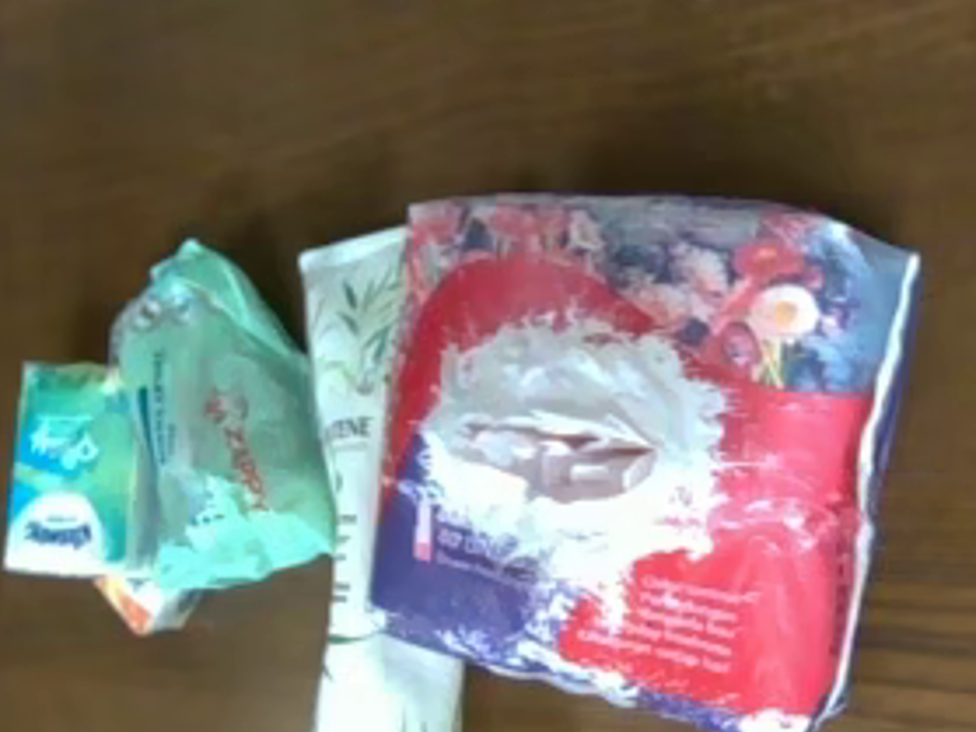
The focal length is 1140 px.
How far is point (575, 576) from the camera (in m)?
0.274
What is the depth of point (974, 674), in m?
0.289
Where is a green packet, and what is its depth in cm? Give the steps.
Position in the image: (215, 376)
Edges: (189, 242), (249, 580)
Apparent size = √((249 - 189)² + (580 - 242)²) = 343 px
Physical size ≈ 11.5 cm
Depth = focal length · physical size / apparent size = 1140 · 11.5 / 343 = 38.2 cm
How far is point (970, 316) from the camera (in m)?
0.288
